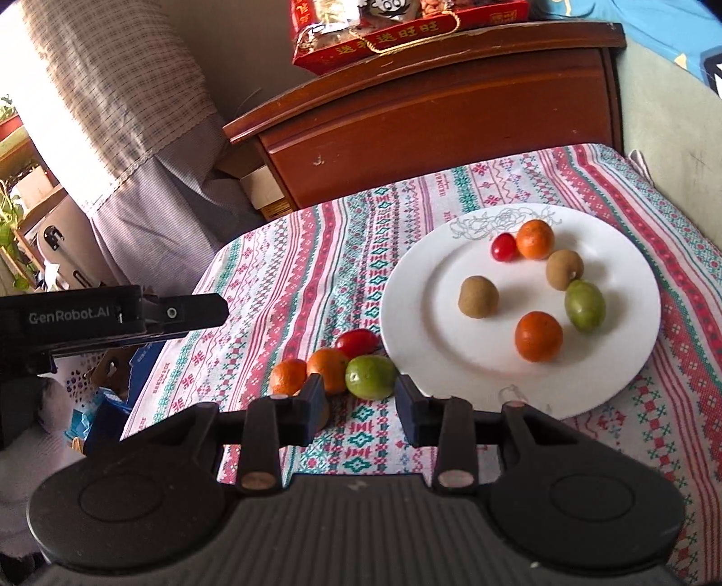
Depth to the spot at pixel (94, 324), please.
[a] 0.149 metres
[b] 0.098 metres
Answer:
[b] 0.098 metres
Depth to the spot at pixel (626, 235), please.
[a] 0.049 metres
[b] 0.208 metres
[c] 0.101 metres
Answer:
[b] 0.208 metres
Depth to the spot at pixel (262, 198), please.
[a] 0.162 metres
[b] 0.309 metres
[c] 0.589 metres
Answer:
[c] 0.589 metres
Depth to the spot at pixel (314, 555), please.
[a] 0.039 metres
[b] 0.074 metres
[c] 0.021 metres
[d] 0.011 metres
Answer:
[a] 0.039 metres
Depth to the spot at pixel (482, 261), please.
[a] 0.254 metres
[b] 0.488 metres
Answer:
[a] 0.254 metres
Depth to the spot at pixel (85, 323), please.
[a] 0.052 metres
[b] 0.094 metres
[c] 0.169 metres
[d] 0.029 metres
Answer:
[b] 0.094 metres
